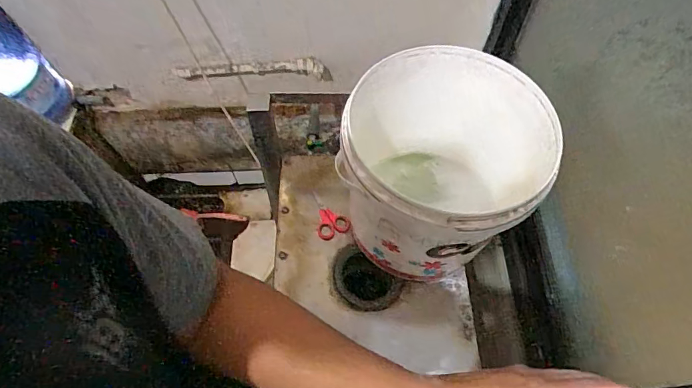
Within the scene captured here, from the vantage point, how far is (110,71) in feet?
3.90

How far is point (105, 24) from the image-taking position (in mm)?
1063

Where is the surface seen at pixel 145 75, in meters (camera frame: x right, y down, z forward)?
(-0.553, -0.330, 1.189)

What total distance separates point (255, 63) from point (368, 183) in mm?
727

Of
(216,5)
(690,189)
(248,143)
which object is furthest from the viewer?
(248,143)

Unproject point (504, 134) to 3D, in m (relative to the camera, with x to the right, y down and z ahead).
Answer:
(0.283, -0.107, 0.767)

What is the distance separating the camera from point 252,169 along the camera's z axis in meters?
1.54

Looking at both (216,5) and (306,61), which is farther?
(306,61)

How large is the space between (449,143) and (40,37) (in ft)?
3.50

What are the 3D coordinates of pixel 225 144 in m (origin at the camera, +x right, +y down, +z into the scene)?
(-0.410, -0.169, 1.461)

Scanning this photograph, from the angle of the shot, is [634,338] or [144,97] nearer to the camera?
[634,338]

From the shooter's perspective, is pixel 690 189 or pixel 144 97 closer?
pixel 690 189

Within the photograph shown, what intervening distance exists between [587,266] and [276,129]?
0.95 m

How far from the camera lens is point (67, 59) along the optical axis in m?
1.16

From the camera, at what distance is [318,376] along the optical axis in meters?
0.37

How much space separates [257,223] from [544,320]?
1076 millimetres

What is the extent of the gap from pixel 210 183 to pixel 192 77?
54.6cm

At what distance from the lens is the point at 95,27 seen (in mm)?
1073

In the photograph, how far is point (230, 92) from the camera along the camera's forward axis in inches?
48.08

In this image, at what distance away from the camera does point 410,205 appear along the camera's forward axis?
0.55 metres

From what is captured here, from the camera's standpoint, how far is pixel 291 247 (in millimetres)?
836

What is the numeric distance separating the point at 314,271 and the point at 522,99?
0.47 meters

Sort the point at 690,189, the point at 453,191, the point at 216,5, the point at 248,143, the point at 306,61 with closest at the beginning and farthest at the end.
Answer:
the point at 690,189 → the point at 453,191 → the point at 216,5 → the point at 306,61 → the point at 248,143
